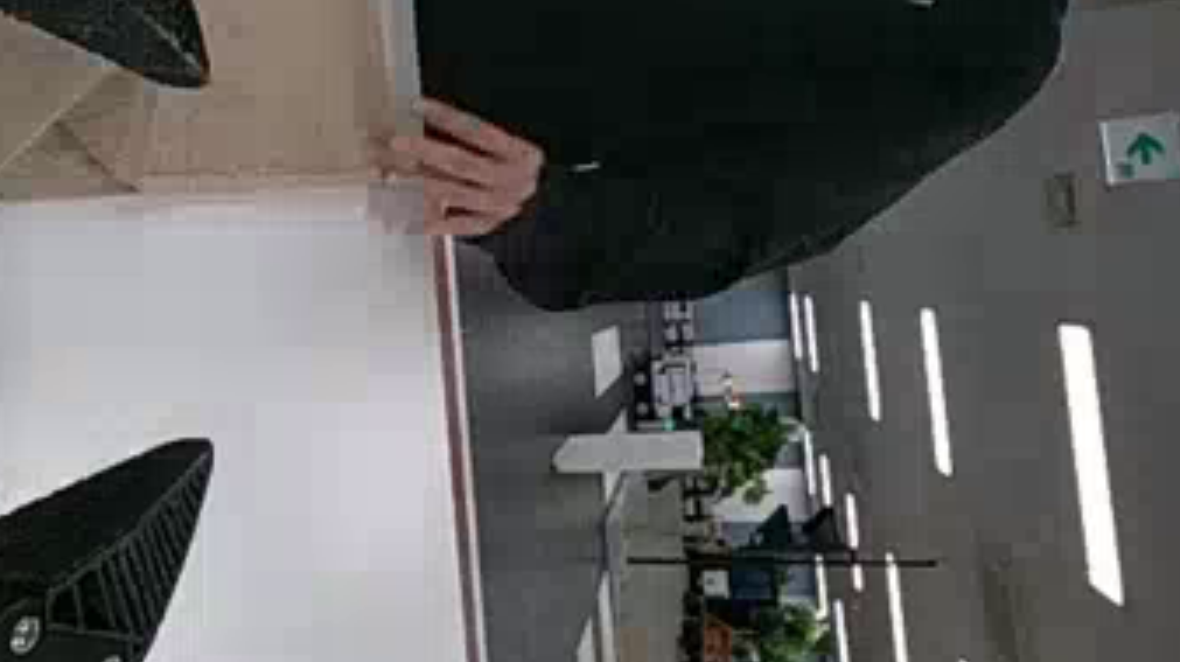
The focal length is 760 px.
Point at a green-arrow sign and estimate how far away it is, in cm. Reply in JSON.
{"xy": [1150, 152], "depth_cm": 259.3}
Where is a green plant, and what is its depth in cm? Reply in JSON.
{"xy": [747, 450], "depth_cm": 901.0}
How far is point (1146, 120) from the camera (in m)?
2.603
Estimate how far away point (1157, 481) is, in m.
3.036
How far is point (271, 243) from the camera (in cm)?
41.9
